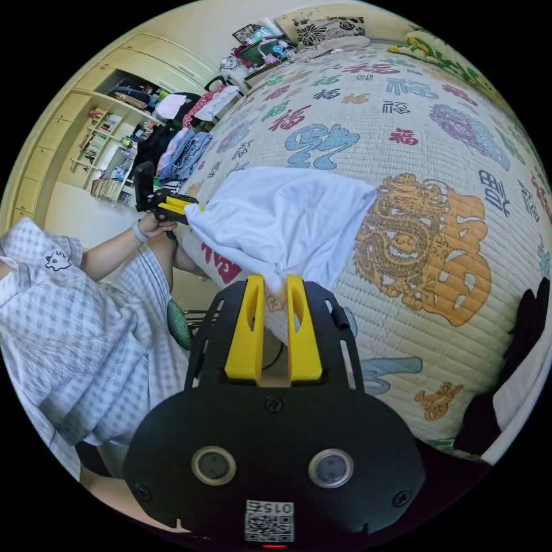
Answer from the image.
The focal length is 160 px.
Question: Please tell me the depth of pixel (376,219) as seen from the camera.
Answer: About 13.3 centimetres

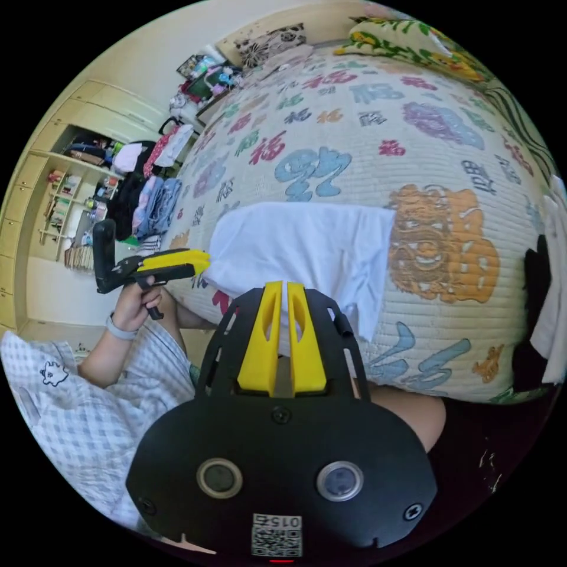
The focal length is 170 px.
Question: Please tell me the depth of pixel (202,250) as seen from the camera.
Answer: About 32.9 centimetres

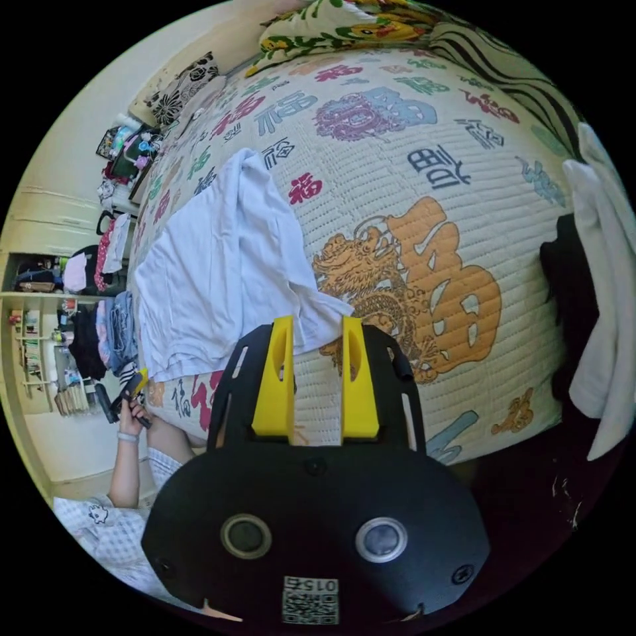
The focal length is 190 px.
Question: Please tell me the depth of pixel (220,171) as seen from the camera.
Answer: About 22.3 centimetres

